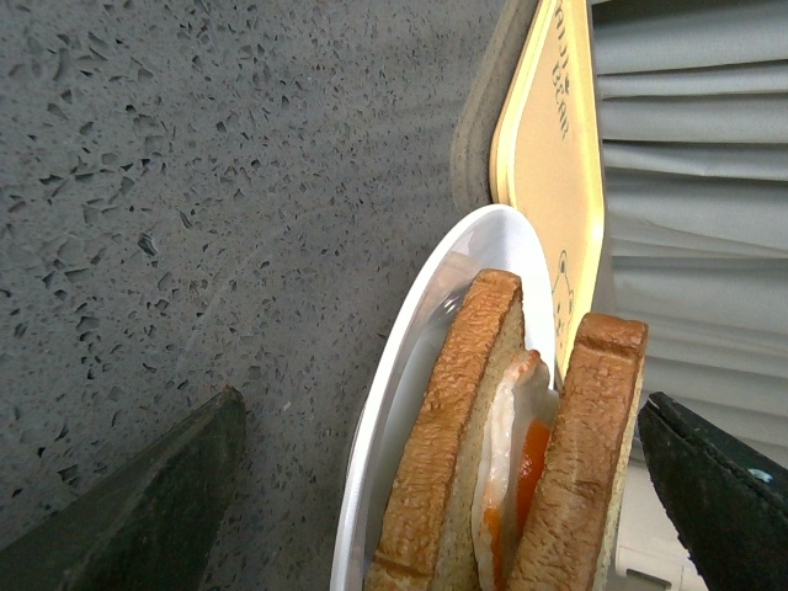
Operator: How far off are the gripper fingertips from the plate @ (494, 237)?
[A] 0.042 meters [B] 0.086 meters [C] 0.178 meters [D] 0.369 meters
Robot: [B] 0.086 meters
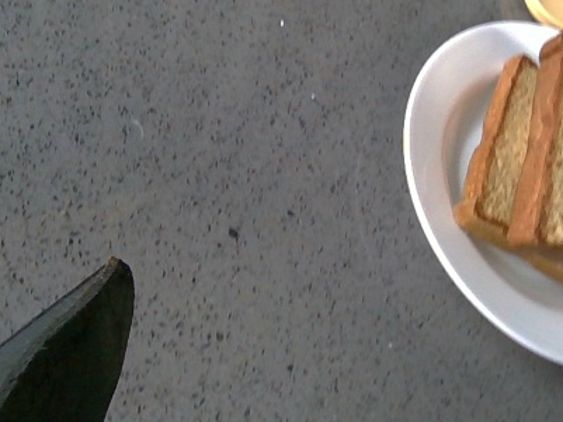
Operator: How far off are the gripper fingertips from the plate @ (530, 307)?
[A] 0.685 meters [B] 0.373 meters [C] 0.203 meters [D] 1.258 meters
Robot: [C] 0.203 meters
